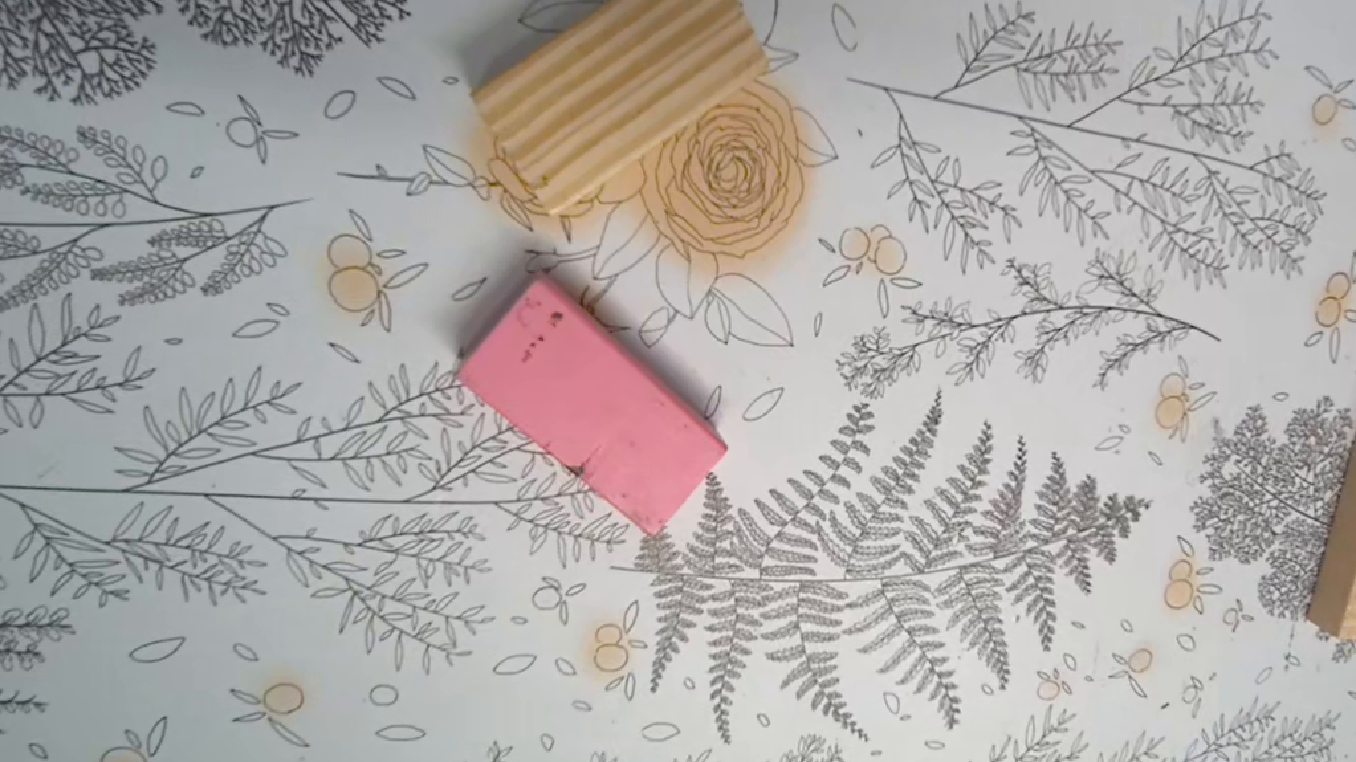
Q1. Would you mind estimating how wide the pink block @ (544, 369) is, in mm?
A1. 29 mm

Q2. Roughly how long would you say the ridged tan block @ (623, 81) is, in mm?
A2. 60 mm

Q3. Based on this photo, what's the distance between the ridged tan block @ (623, 81) and the pink block @ (544, 369), in mm?
A3. 63 mm

